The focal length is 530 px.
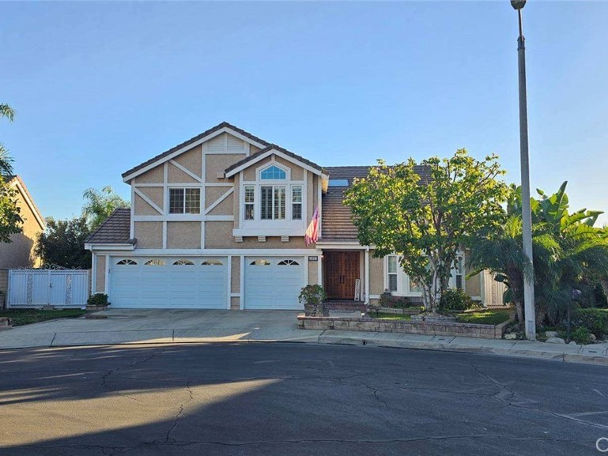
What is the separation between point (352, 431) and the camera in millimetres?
6364

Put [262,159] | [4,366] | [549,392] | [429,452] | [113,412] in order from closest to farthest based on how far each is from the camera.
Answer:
1. [429,452]
2. [113,412]
3. [549,392]
4. [4,366]
5. [262,159]

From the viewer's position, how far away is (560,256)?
1490 centimetres

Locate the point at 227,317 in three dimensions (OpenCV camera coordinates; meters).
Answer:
(-2.75, 3.20, 18.69)

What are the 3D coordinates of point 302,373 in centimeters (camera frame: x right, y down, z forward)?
(-4, 265, 962)

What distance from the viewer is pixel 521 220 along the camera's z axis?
1557cm

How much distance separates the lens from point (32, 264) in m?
28.9

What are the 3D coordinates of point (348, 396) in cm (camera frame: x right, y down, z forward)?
(66, 254, 803)

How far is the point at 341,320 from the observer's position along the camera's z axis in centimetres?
1544

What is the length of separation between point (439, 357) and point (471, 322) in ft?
15.3

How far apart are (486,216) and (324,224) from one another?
8111mm

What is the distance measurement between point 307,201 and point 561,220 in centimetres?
924

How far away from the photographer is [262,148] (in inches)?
886

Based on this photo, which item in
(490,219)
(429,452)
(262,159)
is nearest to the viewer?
(429,452)

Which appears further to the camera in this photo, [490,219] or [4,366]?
[490,219]

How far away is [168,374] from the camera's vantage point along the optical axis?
933 cm

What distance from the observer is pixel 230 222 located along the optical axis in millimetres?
22329

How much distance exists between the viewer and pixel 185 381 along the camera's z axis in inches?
347

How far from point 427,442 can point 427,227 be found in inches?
422

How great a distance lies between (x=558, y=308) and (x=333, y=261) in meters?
10.4

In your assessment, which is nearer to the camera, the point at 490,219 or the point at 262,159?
the point at 490,219

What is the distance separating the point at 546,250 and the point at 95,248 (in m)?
17.1

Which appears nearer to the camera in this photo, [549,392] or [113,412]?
[113,412]
